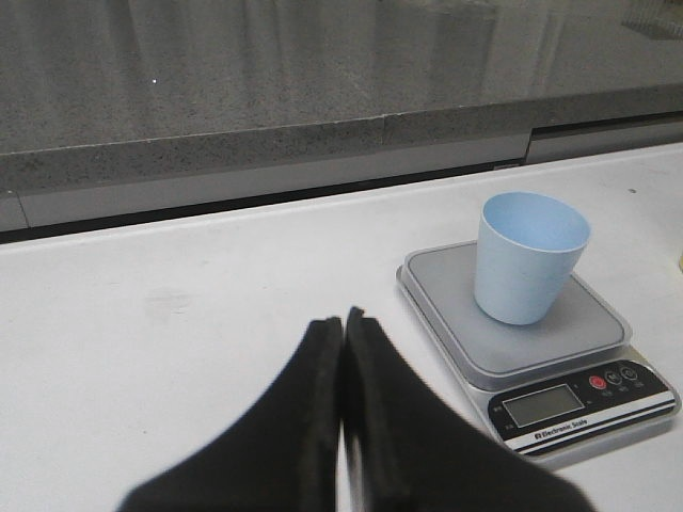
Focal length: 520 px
Which way should the scale near (555, 352) be pushed to move it toward the middle of the photo, left or right?
Left.

If you cut the photo in half but wanted to keep the part of the scale near (555, 352), which half would you keep, left or right?
Right.

